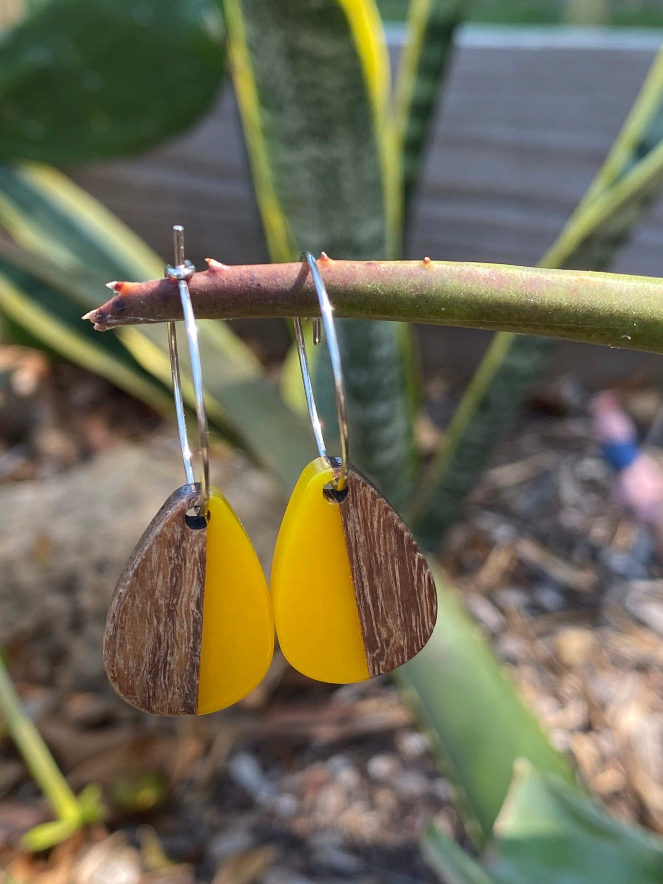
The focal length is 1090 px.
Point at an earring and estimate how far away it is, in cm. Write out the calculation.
Position in the image: (188, 583)
Edges: (181, 230), (185, 714)
Size in pixels = √((185 − 181)² + (714 − 230)²) = 484 px
Physical size ≈ 5.5 cm
Depth = focal length × physical size ÷ size in pixels = 1090 × 5.5 ÷ 484 = 12.4 cm
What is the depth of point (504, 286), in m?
0.110
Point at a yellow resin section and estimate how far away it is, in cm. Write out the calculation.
Position in the image: (231, 614)
Edges: (219, 492), (233, 702)
Size in pixels = √((233 − 219)² + (702 − 492)²) = 210 px
Physical size ≈ 2.4 cm
Depth = focal length × physical size ÷ size in pixels = 1090 × 2.4 ÷ 210 = 12.5 cm
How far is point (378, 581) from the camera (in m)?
0.125
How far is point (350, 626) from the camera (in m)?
0.126
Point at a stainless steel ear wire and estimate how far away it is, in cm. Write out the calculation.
Position in the image: (197, 370)
Edges: (176, 225), (200, 516)
Size in pixels = √((200 − 176)² + (516 − 225)²) = 292 px
Physical size ≈ 3.1 cm
Depth = focal length × physical size ÷ size in pixels = 1090 × 3.1 ÷ 292 = 11.6 cm
